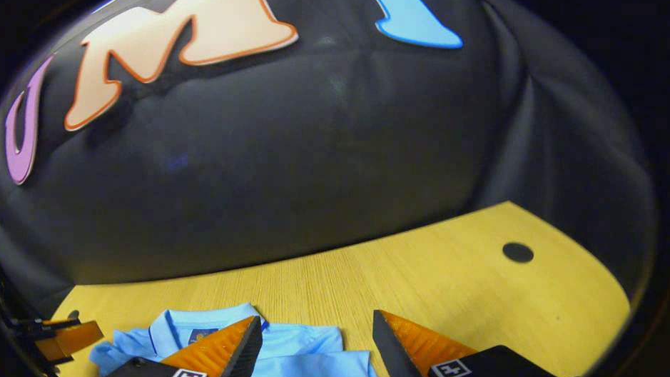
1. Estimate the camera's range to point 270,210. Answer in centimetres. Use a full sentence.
From the lens, point 270,210 is about 28.8cm away.
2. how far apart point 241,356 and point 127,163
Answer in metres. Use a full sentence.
The vector from point 241,356 to point 127,163 has a length of 0.298m.
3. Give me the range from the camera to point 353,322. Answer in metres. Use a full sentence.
The distance from the camera to point 353,322 is 0.196m.
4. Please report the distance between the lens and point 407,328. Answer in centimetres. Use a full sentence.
Along the camera's viewing axis, point 407,328 is 10.0cm out.
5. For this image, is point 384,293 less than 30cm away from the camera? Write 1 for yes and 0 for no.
1
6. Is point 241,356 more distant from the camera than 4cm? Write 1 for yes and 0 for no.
1
